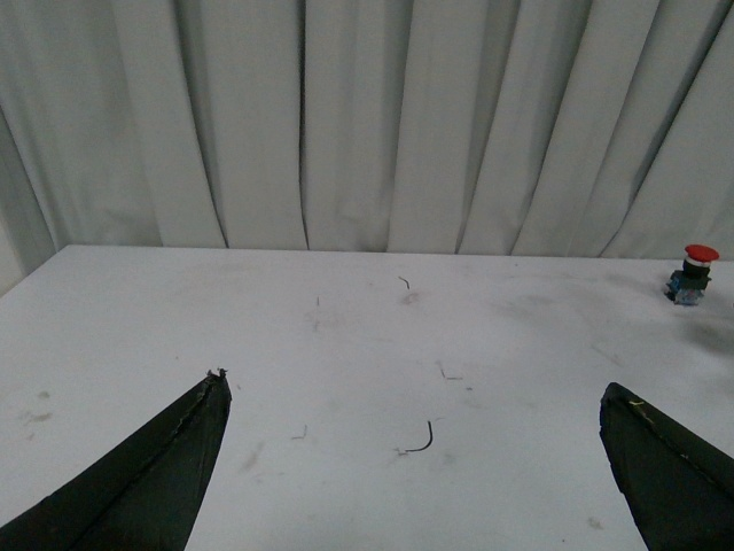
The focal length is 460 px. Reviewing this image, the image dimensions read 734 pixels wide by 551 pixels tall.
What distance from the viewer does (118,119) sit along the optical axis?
582 mm

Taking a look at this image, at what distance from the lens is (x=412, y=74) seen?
0.537 m

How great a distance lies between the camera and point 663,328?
1.851ft

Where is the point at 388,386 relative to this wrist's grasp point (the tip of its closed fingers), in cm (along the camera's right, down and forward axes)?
(1.2, 8.4, 36.1)

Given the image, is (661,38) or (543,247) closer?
(661,38)

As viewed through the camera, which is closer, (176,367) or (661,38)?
(176,367)

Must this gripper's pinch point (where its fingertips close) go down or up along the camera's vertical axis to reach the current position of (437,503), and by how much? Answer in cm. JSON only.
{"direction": "down", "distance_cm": 15.0}

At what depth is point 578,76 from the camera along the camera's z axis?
535 mm

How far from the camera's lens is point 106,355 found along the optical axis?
490mm

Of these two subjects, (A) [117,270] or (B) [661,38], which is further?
(A) [117,270]

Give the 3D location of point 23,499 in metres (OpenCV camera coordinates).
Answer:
(-0.262, 0.165, 0.345)

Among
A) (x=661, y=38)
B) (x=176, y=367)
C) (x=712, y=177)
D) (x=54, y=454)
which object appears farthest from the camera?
(x=712, y=177)

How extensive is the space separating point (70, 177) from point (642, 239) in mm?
836

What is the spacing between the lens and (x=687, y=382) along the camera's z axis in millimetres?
483

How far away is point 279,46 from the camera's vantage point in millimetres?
524

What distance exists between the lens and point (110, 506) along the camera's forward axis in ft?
0.206

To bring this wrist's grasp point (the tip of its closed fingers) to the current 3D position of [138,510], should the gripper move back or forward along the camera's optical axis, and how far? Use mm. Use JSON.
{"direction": "back", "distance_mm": 33}

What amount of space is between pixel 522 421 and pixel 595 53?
41.8 cm

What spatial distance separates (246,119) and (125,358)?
1.038 ft

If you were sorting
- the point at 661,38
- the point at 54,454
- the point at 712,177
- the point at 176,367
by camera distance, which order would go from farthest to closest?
the point at 712,177 → the point at 661,38 → the point at 176,367 → the point at 54,454

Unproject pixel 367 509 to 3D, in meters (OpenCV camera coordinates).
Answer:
(0.000, 0.173, 0.347)

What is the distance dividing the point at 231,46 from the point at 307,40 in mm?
89

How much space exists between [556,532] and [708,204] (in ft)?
1.828

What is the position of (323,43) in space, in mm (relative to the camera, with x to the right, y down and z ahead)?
(-50, -275, 524)

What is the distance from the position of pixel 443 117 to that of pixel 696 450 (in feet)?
1.788

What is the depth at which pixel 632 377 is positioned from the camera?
1.598 feet

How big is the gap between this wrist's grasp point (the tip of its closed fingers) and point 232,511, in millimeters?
303
